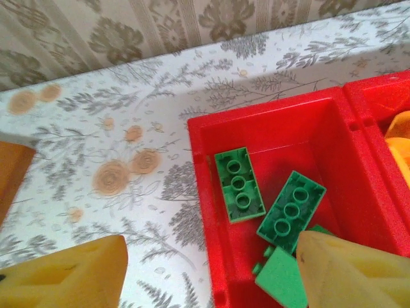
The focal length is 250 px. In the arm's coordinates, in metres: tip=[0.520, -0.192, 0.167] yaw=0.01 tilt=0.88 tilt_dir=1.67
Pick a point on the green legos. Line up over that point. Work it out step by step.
Green legos: at (239, 185)
Going straight down, the gripper lands at: (224, 253)
Error right in the image: about 0.013 m
Error up in the image: about 0.060 m
Image right, in the arm's axes = (cos(yaw), sin(yaw)) = (cos(0.01), sin(0.01)) = (1.000, 0.010)
Image up, in the arm's axes = (-sin(yaw), cos(yaw)) = (-0.010, 1.000)
Move = error right * image right + error up * image up = 0.013 * (1.000, 0.010) + 0.060 * (-0.010, 1.000) = (0.012, 0.060) m
Target = tip + move = (0.520, -0.192) + (0.012, 0.060) = (0.532, -0.132) m
Length of the move = sqrt(0.012^2 + 0.060^2) = 0.061 m
Lined up to begin with (within 0.02 m)? 0.061 >= 0.02, so no
